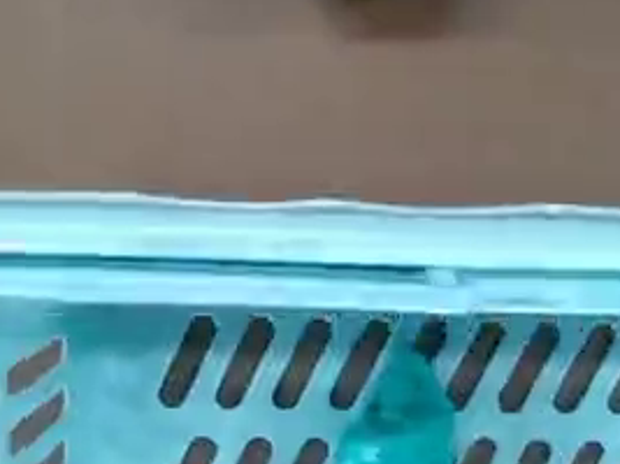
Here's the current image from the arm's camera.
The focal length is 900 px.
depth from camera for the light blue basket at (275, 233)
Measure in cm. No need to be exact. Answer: 16 centimetres
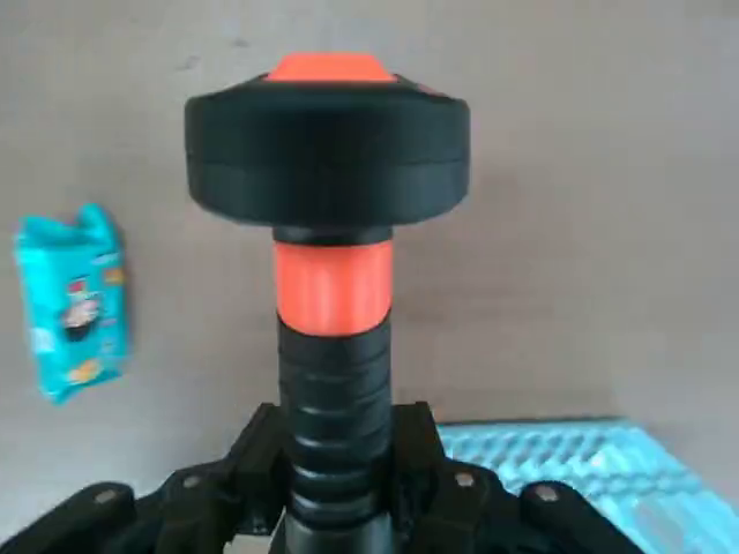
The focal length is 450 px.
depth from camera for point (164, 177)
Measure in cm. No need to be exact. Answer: 30 centimetres
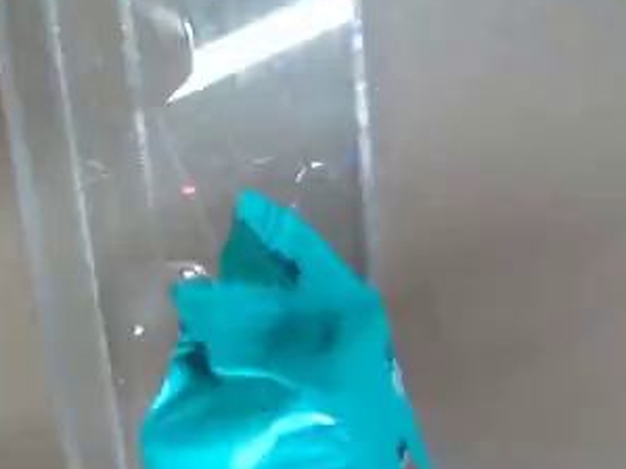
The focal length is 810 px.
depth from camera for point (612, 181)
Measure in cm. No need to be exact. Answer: 20 centimetres
